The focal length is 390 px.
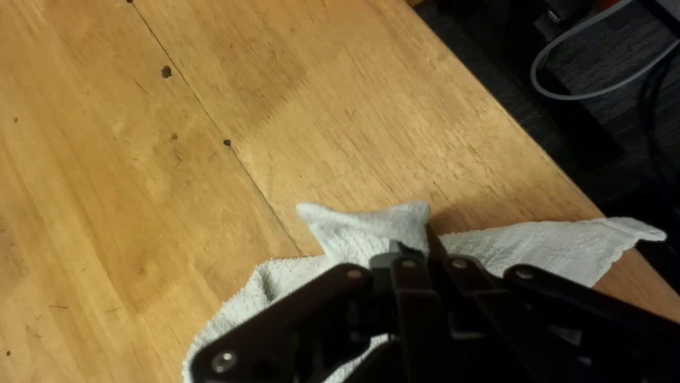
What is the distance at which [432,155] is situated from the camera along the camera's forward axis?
218mm

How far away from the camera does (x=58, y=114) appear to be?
33.2 centimetres

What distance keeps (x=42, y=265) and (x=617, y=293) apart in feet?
1.367

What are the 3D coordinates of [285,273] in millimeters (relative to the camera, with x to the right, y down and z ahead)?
(-36, 51, 246)

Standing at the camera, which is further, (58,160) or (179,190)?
(58,160)

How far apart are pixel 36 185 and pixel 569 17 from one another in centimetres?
46.9

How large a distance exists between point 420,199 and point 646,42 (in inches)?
41.26

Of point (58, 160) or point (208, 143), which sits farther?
point (58, 160)

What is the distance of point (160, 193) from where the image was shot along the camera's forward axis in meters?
0.288

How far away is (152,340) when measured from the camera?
0.960 feet

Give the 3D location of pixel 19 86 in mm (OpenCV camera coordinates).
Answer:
(-291, -97, 353)

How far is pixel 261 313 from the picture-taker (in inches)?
4.00

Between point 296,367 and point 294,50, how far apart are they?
0.673 ft

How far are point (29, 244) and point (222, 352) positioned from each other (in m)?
0.355

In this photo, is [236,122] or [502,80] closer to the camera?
[236,122]

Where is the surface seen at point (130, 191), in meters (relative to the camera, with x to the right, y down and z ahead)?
(-0.162, -0.002, 0.299)

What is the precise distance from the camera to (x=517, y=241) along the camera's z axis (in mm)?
191

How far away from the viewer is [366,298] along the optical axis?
4.69 inches

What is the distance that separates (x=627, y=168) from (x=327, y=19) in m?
1.001

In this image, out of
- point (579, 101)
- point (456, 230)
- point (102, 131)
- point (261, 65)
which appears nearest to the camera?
point (456, 230)

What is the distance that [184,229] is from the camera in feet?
0.921

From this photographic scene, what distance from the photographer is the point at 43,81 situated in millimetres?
341

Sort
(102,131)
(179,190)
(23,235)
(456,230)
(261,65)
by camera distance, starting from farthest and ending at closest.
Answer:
1. (23,235)
2. (102,131)
3. (179,190)
4. (261,65)
5. (456,230)
